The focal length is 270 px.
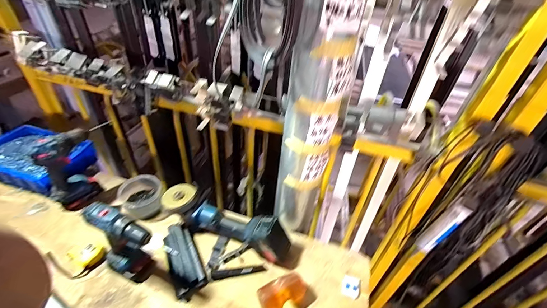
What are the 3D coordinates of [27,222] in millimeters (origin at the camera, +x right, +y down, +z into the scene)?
(-755, 211, 841)

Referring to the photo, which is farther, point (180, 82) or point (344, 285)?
point (180, 82)

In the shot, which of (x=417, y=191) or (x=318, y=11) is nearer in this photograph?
(x=318, y=11)

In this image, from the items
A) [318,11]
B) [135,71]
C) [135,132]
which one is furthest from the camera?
[135,132]

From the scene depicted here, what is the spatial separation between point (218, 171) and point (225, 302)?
59.2cm

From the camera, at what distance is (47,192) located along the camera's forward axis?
91.5cm

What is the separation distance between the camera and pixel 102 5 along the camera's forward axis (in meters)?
0.73

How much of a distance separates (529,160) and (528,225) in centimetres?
155.4

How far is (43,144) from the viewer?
2.519 feet

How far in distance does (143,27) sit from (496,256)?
2.17 metres

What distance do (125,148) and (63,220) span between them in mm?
530

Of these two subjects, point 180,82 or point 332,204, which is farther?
point 332,204

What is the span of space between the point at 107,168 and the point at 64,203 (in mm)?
582

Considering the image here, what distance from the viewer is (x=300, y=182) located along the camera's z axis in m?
0.69

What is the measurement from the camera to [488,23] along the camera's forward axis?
54.8 centimetres

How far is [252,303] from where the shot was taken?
0.66m

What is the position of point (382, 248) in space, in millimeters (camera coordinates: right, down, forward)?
(439, 380, 1101)

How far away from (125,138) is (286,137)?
0.94 m

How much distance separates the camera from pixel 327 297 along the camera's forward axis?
2.269 ft

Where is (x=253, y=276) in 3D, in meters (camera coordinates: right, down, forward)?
(-0.053, 0.318, 0.714)

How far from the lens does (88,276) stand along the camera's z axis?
71.0 cm

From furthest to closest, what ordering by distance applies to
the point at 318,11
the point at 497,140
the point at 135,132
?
the point at 135,132 → the point at 497,140 → the point at 318,11

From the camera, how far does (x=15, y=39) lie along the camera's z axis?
102.0cm
